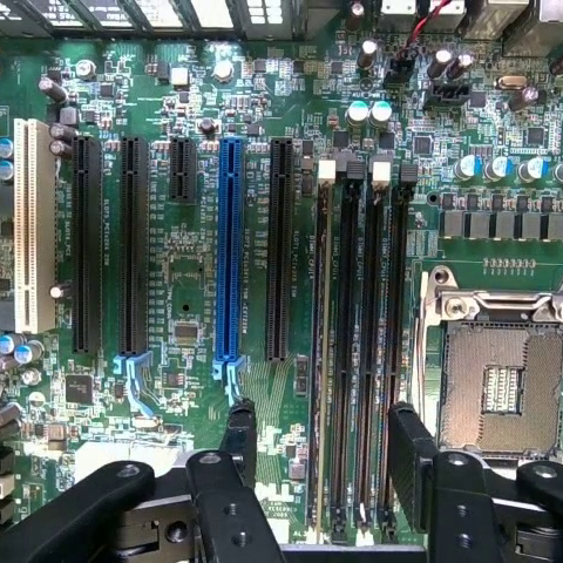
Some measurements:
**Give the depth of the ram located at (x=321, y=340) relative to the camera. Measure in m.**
The ram located at (x=321, y=340) sits 0.195 meters from the camera.

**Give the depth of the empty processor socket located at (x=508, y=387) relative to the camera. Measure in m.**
The empty processor socket located at (x=508, y=387) sits 0.194 meters from the camera.

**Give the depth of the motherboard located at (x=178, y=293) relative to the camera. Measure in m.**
The motherboard located at (x=178, y=293) sits 0.198 meters from the camera.

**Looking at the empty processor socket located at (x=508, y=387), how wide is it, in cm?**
The span of the empty processor socket located at (x=508, y=387) from edge to edge is 4.8 centimeters.

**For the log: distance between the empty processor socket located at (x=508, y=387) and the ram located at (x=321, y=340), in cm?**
The distance from the empty processor socket located at (x=508, y=387) to the ram located at (x=321, y=340) is 8.1 centimeters.

